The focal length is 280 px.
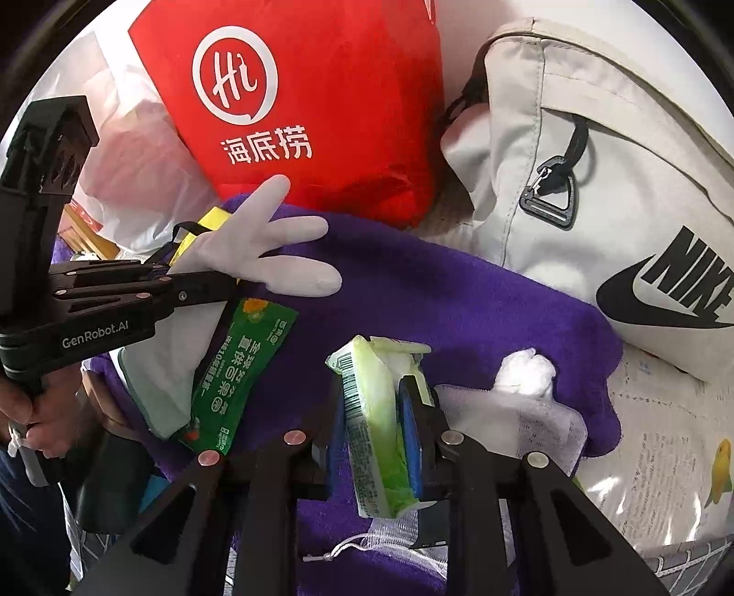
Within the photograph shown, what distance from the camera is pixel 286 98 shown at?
0.136 metres

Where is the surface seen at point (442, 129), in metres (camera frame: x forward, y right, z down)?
(0.185, 0.055, -0.144)

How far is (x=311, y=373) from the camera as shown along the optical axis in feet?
0.566

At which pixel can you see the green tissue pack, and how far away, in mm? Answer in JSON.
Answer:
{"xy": [373, 412], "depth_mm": 98}

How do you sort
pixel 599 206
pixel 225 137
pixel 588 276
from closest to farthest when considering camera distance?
1. pixel 599 206
2. pixel 588 276
3. pixel 225 137

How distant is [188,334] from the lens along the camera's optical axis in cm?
14.2

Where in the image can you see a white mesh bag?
[518,412]

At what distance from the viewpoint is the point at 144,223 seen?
0.781ft

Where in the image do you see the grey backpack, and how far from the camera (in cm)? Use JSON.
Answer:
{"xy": [595, 183], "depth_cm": 10.1}

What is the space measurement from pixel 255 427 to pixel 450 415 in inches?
4.66

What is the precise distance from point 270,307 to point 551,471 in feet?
0.648

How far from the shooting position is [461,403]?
0.451 feet

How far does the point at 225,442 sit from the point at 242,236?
0.126m

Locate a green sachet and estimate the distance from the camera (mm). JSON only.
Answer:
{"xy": [243, 361], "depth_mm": 178}

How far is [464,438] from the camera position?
7.3 centimetres

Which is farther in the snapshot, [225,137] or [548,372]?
[225,137]

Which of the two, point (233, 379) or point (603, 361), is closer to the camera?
point (603, 361)

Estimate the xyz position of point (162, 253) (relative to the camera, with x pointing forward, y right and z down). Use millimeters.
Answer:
(209, -199, -56)

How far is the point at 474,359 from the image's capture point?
157 mm

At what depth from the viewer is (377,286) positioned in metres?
0.196
